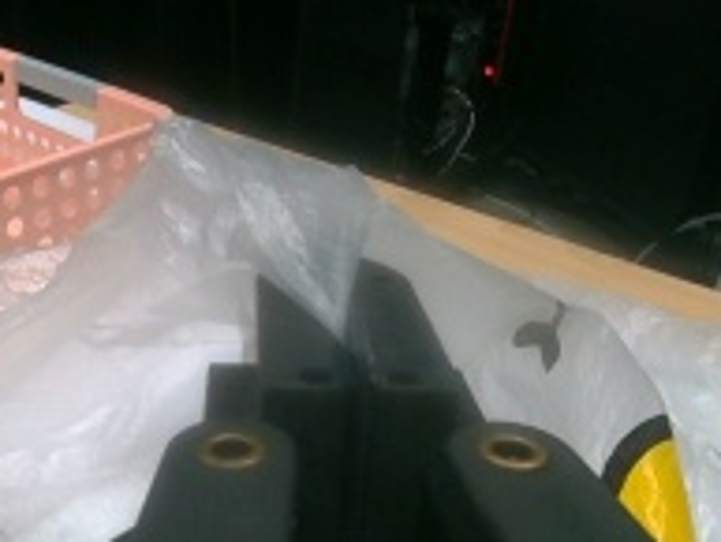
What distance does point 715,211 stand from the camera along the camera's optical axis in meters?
1.691

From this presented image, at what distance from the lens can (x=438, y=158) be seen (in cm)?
193.7

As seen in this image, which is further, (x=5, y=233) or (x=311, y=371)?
(x=5, y=233)

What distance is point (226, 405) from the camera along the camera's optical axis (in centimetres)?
8.5

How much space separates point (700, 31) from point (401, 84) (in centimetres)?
56.7

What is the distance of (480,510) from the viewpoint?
0.215 ft

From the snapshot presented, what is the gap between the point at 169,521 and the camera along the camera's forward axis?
0.199 ft

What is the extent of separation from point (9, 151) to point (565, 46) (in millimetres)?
1521

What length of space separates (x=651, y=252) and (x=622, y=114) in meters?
0.292

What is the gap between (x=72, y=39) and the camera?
130.6 centimetres

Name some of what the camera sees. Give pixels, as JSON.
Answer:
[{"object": "plastic bag", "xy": [31, 413]}]

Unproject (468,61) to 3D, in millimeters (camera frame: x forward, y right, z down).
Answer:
(1910, 239, -475)

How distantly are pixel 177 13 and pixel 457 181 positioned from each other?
0.822 meters

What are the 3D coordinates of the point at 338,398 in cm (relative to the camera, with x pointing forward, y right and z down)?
(8.3, -0.2, 1.3)

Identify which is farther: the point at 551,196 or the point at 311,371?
the point at 551,196

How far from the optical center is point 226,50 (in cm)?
152.0

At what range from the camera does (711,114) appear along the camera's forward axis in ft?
5.404

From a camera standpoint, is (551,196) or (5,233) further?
(551,196)
